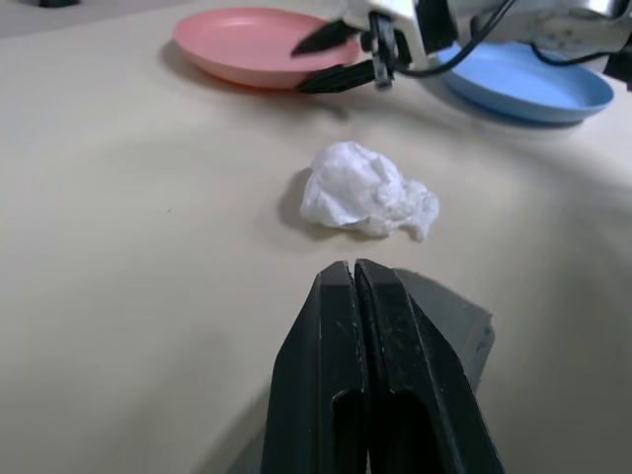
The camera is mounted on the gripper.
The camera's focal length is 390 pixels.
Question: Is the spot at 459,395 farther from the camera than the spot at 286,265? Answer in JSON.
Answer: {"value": false}

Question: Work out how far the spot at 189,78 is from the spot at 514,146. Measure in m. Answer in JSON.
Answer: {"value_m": 0.300}

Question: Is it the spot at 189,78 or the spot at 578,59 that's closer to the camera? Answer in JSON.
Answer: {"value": "spot at 578,59"}

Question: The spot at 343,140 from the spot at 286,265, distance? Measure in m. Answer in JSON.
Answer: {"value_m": 0.139}

